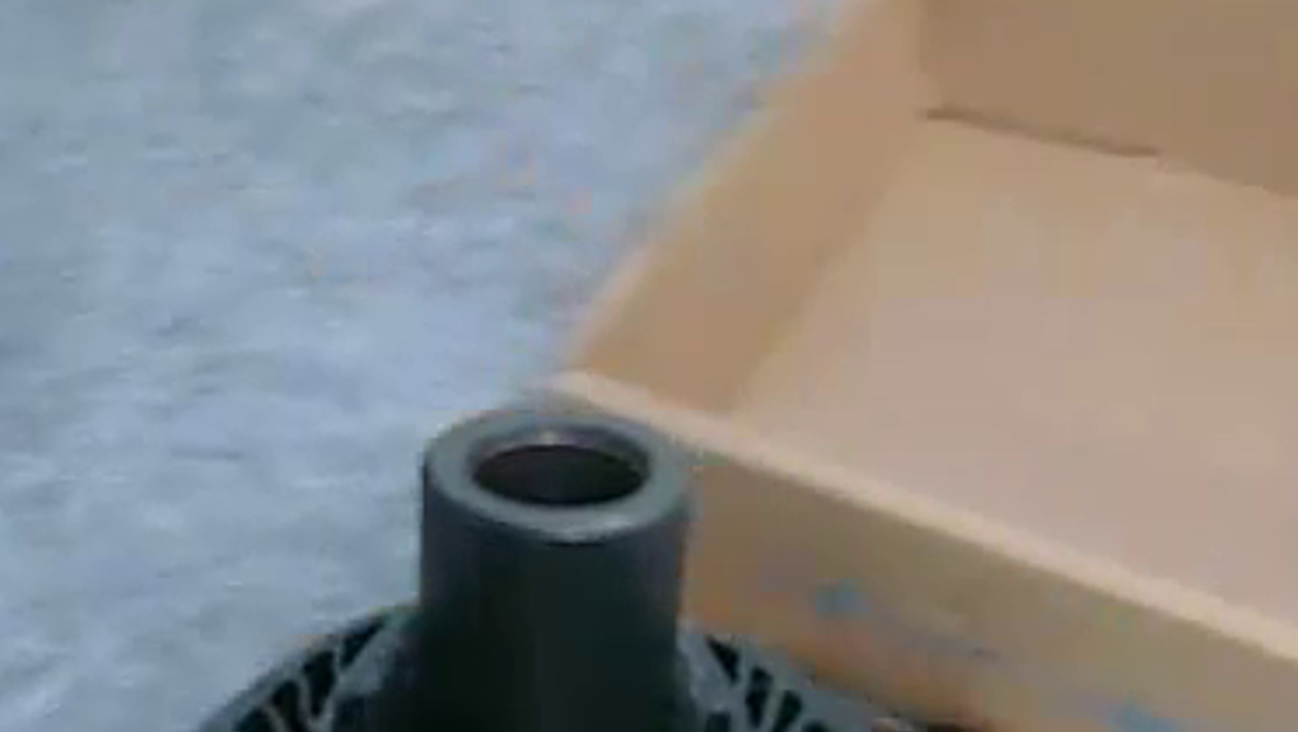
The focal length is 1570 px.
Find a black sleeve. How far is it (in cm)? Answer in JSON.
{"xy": [530, 642], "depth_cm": 10.6}
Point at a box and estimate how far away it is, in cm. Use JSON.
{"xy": [1117, 688], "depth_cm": 20.9}
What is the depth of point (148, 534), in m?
0.292
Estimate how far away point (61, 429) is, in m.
0.315
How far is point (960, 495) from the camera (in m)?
0.272
